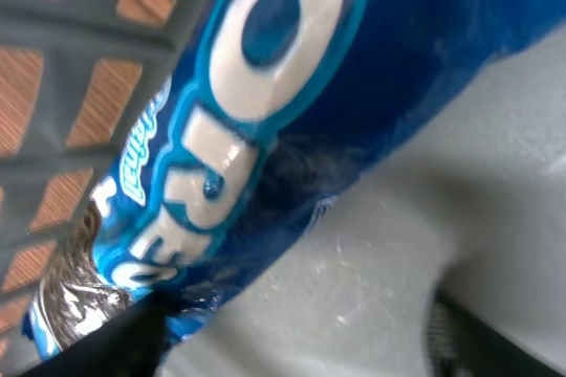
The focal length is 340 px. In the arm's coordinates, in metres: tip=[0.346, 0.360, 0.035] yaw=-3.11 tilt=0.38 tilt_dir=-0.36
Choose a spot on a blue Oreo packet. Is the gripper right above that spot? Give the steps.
Blue Oreo packet: pixel (310, 80)
Where the gripper would land: (307, 284)
Offset right in the image ≈ 0.009 m
Offset up in the image ≈ 0.061 m
Image right, in the arm's axes = (cos(yaw), sin(yaw)) = (cos(-3.11), sin(-3.11)) = (-1.000, -0.032)
Image up, in the arm's axes = (-sin(yaw), cos(yaw)) = (0.032, -1.000)
Move = offset right × image right + offset up × image up = 0.009 × (-1.000, -0.032) + 0.061 × (0.032, -1.000) = (-0.007, -0.061) m
New position = tip + move = (0.346, 0.360) + (-0.007, -0.061) = (0.339, 0.299) m
Length of the move = √((-0.007)² + (-0.061)²) = 0.061 m
Lined up (within 0.02 m)? 0.061 ≥ 0.02, so no
